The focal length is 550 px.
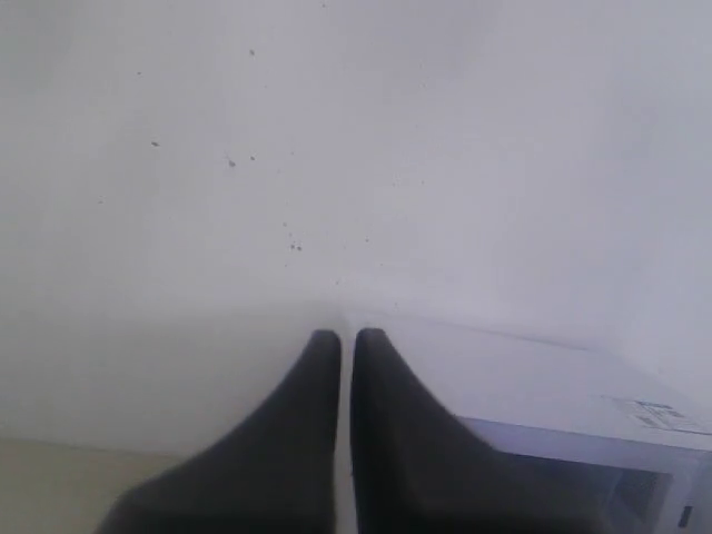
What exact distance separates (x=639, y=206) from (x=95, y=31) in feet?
2.127

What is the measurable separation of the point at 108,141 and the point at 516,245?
48.6 centimetres

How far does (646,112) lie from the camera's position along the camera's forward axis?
2.119 feet

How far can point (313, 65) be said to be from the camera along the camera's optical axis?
23.45 inches

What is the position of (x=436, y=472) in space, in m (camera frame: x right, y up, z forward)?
(0.010, -0.027, 0.064)

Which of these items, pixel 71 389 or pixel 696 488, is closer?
pixel 696 488

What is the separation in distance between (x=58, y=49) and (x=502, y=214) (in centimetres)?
51.8

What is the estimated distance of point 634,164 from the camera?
2.174 feet

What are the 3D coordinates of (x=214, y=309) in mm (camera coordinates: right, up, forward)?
(-169, -82, 665)

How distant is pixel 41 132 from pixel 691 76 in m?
0.727

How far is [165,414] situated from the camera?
0.705 m

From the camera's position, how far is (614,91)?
2.083 ft

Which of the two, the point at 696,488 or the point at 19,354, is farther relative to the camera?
the point at 19,354

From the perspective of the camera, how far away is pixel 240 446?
7.2 centimetres

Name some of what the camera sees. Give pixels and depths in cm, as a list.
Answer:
- wall (333, 134): 61.7 cm

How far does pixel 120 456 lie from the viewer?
737 millimetres

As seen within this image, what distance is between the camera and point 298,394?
0.087 meters
